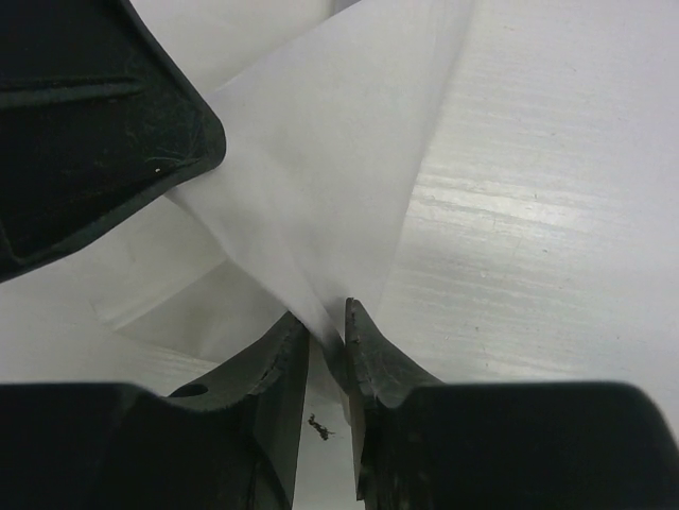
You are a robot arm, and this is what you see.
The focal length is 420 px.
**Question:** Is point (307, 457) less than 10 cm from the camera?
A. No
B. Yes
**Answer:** A

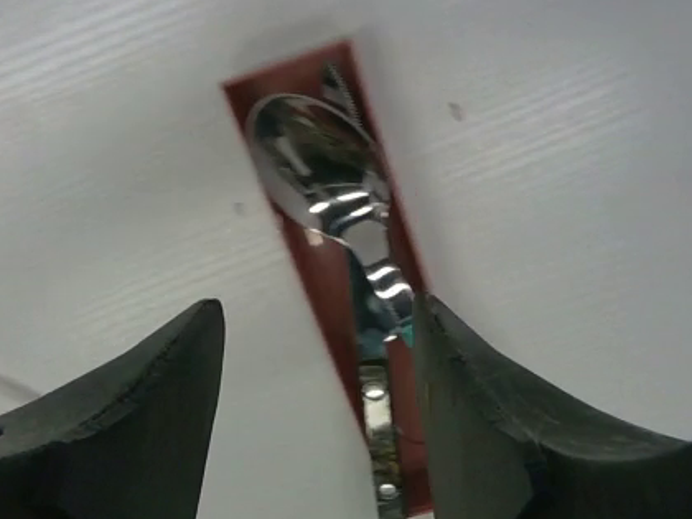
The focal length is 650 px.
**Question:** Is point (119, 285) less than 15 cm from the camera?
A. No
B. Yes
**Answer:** A

